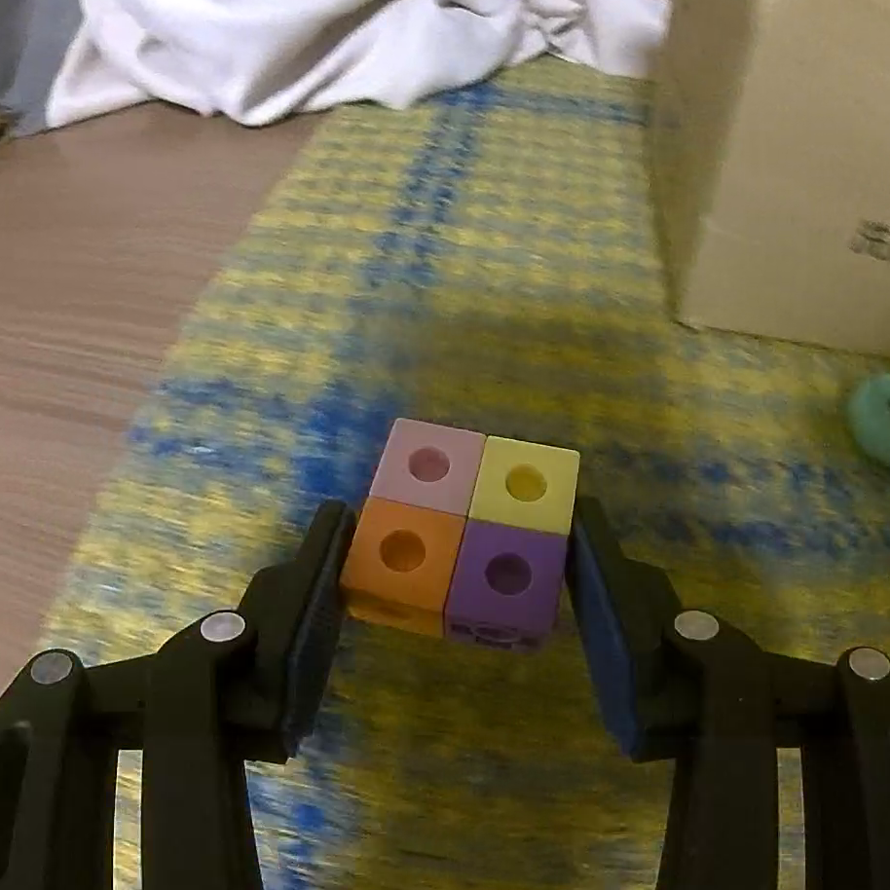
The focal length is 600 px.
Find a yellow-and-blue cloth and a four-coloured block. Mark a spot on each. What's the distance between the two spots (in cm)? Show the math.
Yellow-and-blue cloth: at (456, 261), depth: about 23.7 cm
Four-coloured block: at (504, 595), depth: about 9.9 cm
Difference across the image: about 8.1 cm
Depth difference = 23.7 - 9.9 = 13.8 cm
Straight-line distance = sqrt(difference across the image^2 + depth difference^2) = sqrt(8.1^2 + 13.8^2) = 16.0 cm
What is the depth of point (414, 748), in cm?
11.7
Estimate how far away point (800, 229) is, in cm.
16.5
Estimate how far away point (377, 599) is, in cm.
9.9
